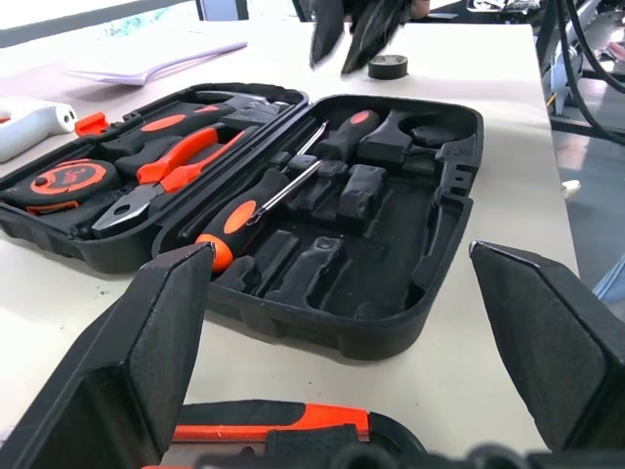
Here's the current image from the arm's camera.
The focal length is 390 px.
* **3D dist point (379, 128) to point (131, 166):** 180 millimeters.
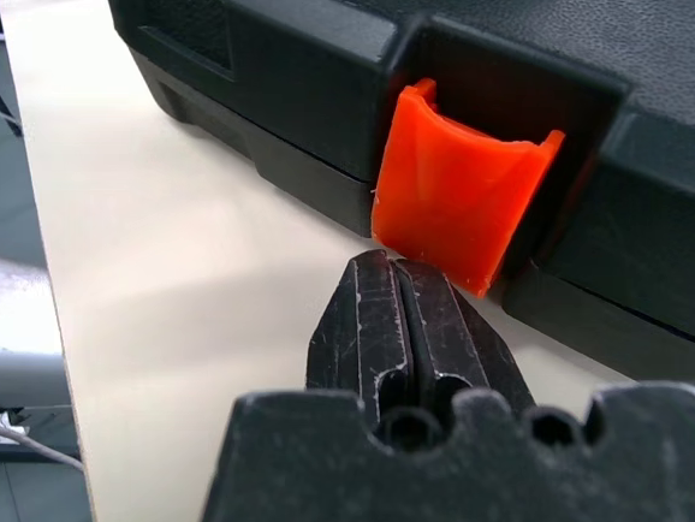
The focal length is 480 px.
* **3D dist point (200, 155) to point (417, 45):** 90 millimeters.
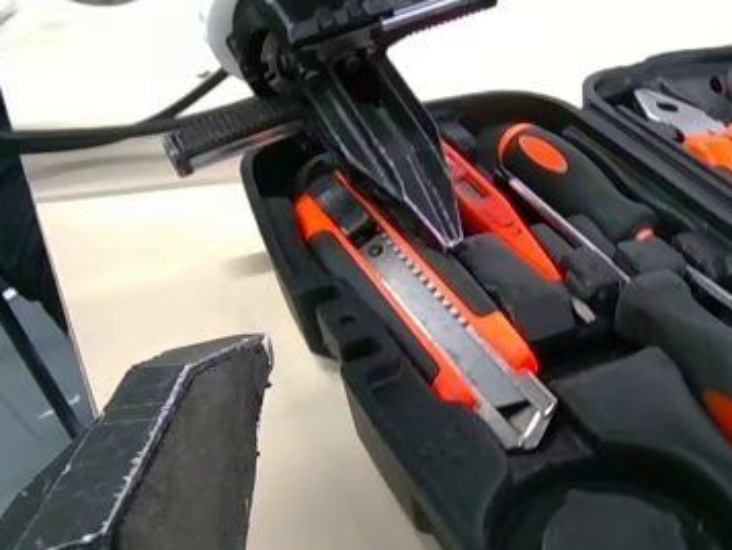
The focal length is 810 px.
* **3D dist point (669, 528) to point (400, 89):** 165 millimeters.
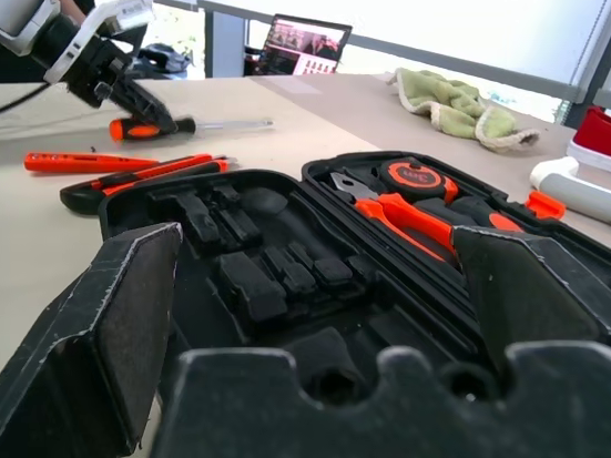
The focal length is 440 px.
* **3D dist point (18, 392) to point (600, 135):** 561 millimeters.
